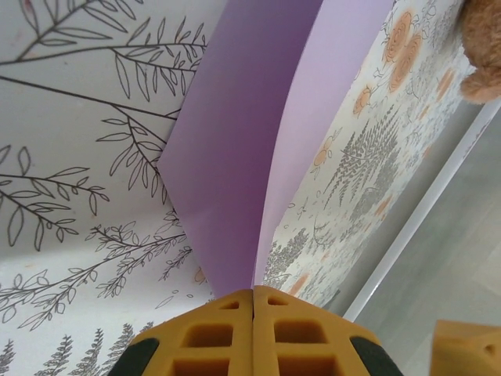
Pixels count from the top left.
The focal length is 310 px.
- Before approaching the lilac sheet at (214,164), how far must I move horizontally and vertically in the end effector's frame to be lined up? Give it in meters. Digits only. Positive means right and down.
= -0.012, -0.039
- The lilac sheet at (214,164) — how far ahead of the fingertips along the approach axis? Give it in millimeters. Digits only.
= 16
